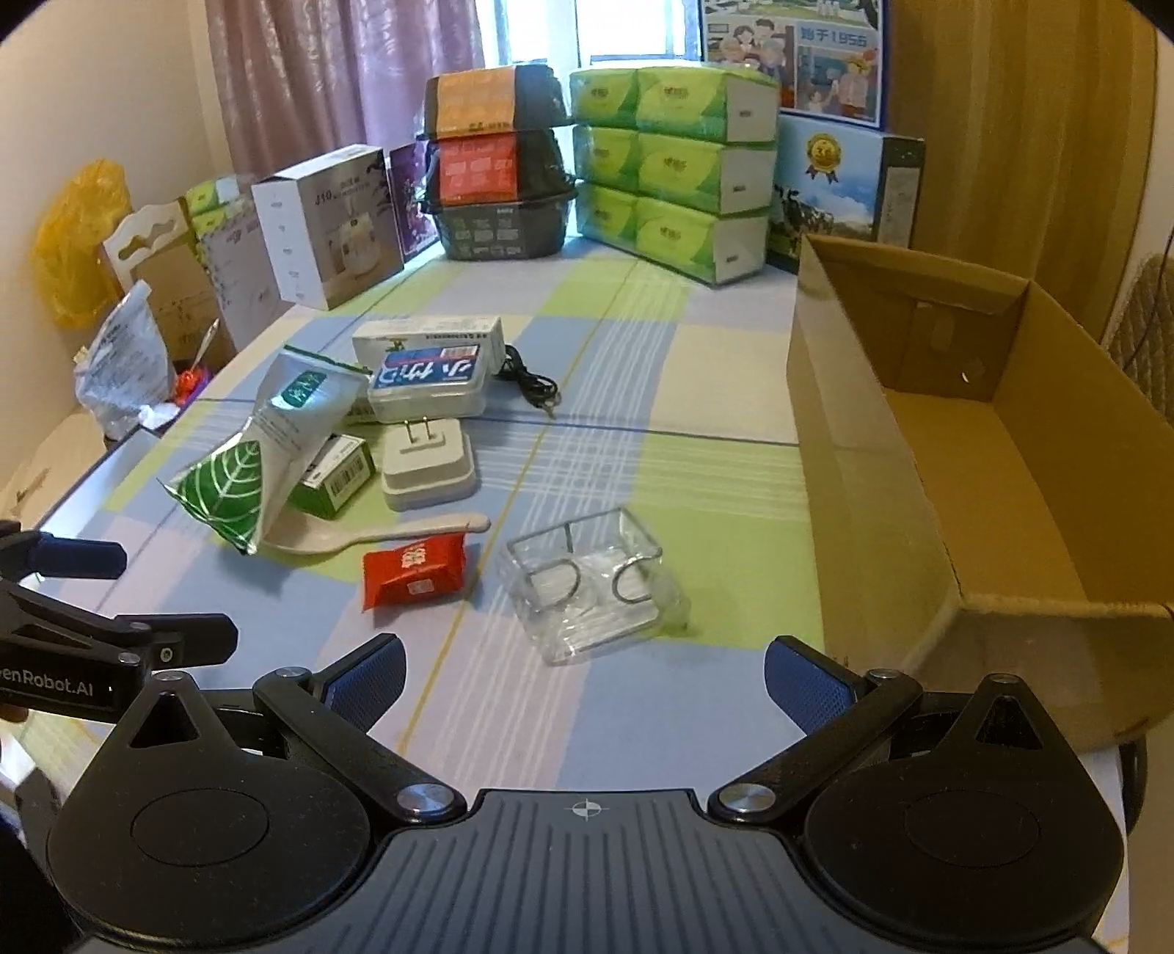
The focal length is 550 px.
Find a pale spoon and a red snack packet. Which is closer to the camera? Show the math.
Pale spoon: at (382, 535), depth ≈ 33.6 cm
Red snack packet: at (415, 569), depth ≈ 28.8 cm
Comparison: 28.8 < 33.6
Closer: red snack packet
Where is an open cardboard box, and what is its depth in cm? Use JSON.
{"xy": [976, 470], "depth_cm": 34.7}
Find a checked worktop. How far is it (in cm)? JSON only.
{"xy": [661, 412], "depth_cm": 41.5}
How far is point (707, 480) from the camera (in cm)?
36.0
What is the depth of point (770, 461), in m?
0.369
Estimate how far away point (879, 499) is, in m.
0.196
